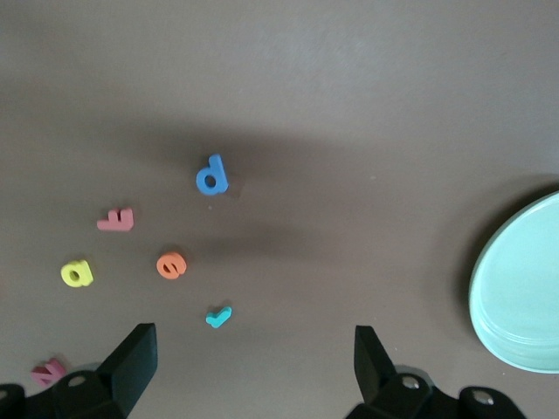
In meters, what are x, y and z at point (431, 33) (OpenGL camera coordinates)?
(0.118, 0.141, -0.265)

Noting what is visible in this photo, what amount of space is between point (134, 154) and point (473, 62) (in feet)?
0.970

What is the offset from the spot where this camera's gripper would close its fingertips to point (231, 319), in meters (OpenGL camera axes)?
(-0.042, -0.052, -0.185)

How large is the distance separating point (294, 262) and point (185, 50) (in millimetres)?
209

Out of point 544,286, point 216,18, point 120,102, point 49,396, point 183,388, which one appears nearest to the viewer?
point 49,396

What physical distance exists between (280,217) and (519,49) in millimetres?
239

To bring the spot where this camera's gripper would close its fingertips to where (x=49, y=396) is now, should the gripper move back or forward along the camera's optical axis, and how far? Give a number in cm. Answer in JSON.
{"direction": "back", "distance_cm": 5.9}

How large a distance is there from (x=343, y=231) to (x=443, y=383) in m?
0.219

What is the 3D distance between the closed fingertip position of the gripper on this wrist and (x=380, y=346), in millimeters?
61

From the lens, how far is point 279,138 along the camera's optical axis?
292mm

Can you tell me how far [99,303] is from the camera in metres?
0.345

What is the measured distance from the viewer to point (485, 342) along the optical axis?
0.321m

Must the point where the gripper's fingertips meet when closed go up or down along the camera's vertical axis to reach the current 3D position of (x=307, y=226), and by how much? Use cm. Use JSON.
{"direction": "up", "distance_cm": 4.5}

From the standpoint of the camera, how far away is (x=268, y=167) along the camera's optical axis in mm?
299

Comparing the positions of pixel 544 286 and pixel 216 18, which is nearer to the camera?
pixel 216 18

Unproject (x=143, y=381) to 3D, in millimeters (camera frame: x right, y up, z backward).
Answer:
(-55, -68, -134)

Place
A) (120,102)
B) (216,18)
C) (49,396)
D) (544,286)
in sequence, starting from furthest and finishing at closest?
(544,286) → (120,102) → (216,18) → (49,396)

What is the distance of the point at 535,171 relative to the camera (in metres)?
0.298

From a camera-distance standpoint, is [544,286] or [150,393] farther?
[150,393]

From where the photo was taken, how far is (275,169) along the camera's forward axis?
300mm

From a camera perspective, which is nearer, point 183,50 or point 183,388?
point 183,50

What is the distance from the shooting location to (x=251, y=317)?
349 mm

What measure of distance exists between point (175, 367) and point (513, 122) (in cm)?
41.0

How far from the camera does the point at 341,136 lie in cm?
29.1

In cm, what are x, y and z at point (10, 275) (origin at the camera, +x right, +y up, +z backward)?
(-27.3, -6.5, -33.6)

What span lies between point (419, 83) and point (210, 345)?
0.324 metres

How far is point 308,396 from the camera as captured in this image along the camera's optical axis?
38.1cm
